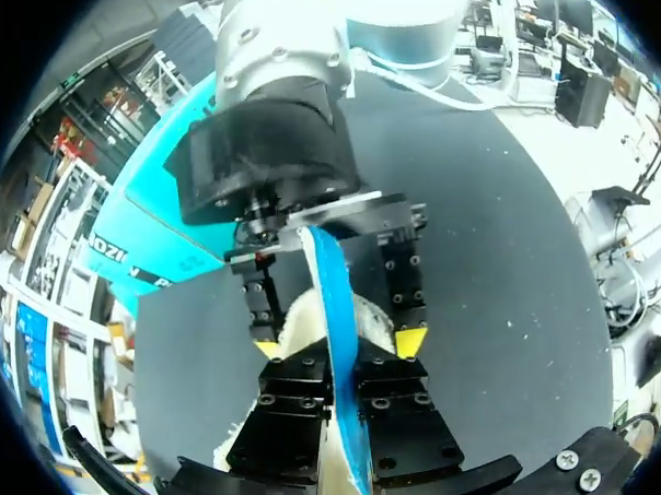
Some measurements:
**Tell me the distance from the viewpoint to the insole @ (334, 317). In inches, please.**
3.8 in

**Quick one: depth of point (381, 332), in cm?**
12.3 cm

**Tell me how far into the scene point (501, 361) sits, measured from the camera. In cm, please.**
11.7 cm

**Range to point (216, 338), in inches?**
8.7 in

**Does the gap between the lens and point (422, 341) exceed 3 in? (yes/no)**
Yes

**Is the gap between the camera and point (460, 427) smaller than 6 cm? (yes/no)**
No

